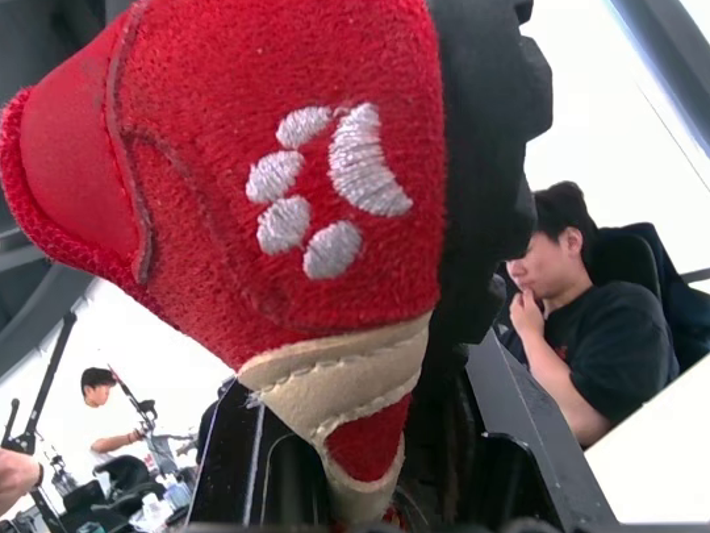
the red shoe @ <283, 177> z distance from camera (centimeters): 5.2
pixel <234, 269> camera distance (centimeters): 5.8
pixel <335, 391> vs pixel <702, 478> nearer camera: pixel <335, 391>
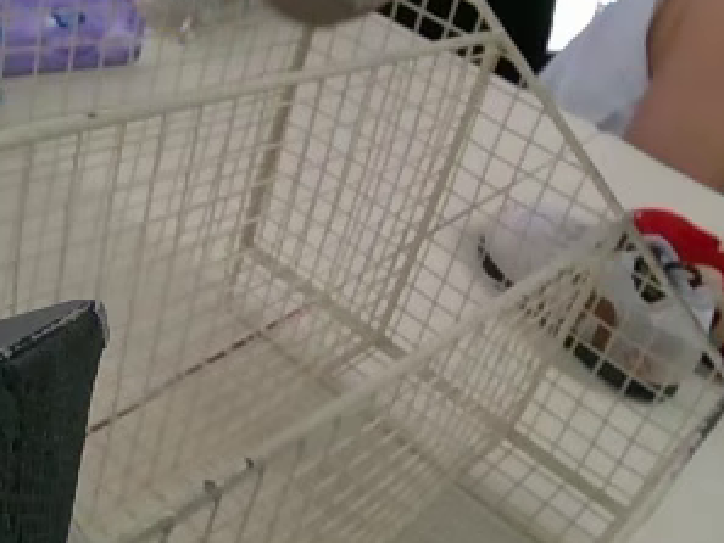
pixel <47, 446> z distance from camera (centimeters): 8.4
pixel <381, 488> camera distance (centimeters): 37.0
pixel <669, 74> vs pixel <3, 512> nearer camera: pixel <3, 512>
